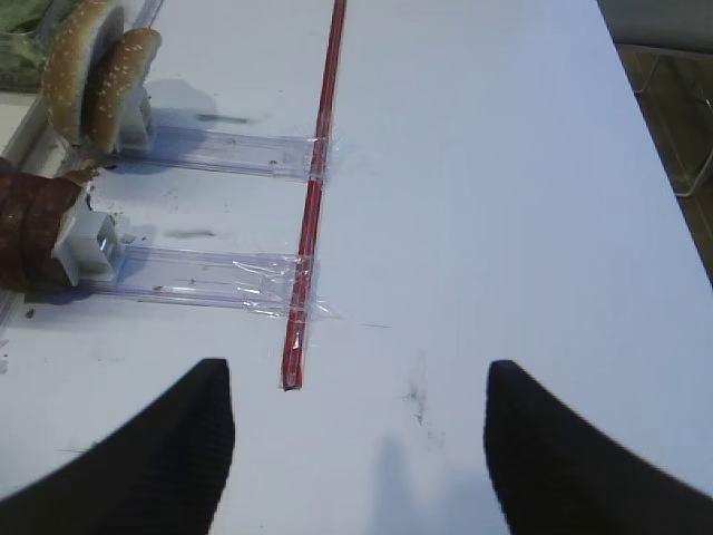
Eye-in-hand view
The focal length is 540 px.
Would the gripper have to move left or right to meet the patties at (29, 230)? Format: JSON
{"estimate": "left"}
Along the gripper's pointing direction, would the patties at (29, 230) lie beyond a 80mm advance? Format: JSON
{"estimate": true}
